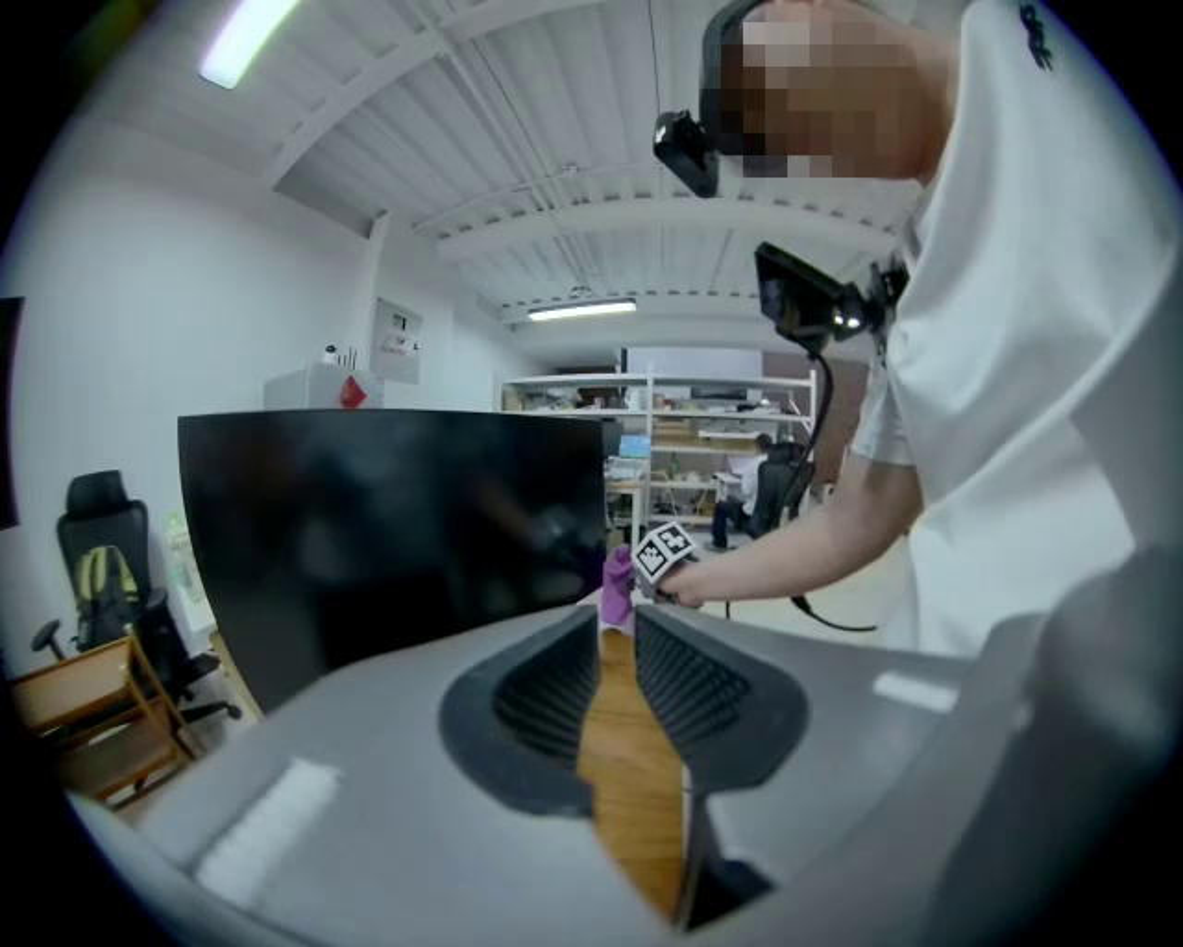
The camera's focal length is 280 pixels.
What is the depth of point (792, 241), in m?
1.60
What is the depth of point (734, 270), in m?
2.20
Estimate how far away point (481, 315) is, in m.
2.81
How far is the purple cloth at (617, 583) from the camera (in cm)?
59.5
